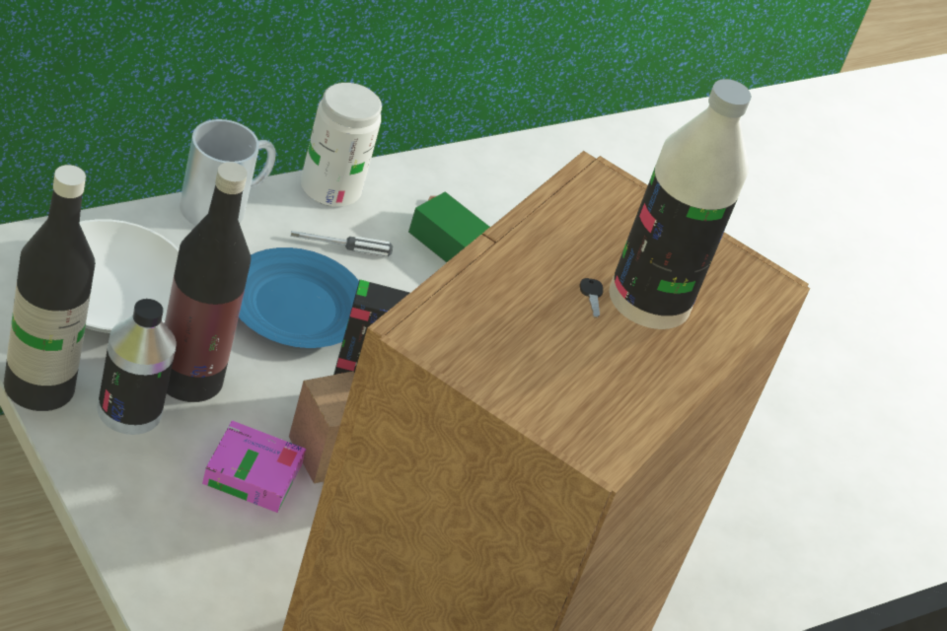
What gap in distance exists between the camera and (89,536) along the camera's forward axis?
2.254 m

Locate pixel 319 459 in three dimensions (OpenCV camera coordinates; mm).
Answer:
(-163, 153, 2353)

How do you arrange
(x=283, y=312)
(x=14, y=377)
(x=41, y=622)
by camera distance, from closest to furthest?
(x=14, y=377)
(x=283, y=312)
(x=41, y=622)

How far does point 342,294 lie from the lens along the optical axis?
2586 mm

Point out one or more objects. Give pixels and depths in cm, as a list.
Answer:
- bottle (684, 213): 171.3 cm

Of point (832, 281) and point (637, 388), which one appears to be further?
point (832, 281)

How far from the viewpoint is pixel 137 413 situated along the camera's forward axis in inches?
92.30

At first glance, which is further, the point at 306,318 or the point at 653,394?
the point at 306,318

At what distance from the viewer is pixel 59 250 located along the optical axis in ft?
7.291

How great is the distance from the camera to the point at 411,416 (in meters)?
1.733

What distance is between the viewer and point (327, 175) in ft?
8.755

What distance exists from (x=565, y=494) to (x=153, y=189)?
5.260ft

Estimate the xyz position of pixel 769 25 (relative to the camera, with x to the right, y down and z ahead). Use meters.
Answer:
(0.482, -0.472, 3.611)

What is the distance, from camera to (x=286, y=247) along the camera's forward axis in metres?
2.608

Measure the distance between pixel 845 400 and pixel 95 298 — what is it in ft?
2.949

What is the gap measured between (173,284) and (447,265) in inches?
24.52

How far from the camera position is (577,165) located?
6.317ft

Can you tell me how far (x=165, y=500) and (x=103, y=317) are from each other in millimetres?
267
